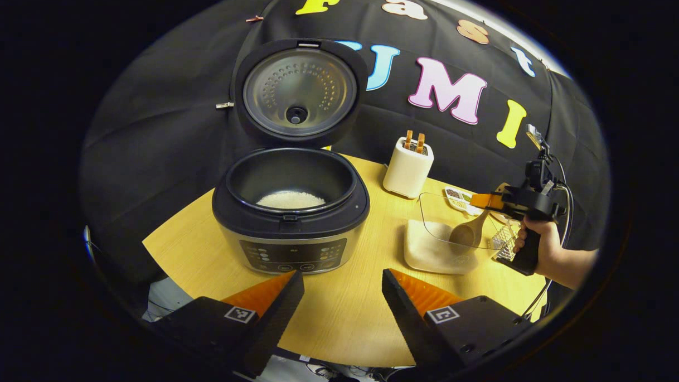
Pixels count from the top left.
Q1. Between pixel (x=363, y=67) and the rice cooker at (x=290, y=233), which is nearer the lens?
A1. The rice cooker at (x=290, y=233).

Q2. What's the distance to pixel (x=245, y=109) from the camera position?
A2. 26.0 centimeters.

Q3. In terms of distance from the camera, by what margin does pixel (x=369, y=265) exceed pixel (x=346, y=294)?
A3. 6.1 centimeters.

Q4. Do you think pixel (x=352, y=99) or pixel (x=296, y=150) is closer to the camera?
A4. Pixel (x=352, y=99).

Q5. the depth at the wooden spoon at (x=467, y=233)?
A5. 26.5 centimeters.

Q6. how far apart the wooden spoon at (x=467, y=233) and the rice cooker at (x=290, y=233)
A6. 30.9 centimeters.

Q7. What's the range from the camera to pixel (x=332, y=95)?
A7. 27.9 centimeters.

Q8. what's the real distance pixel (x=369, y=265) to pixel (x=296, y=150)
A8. 28.6 centimeters.

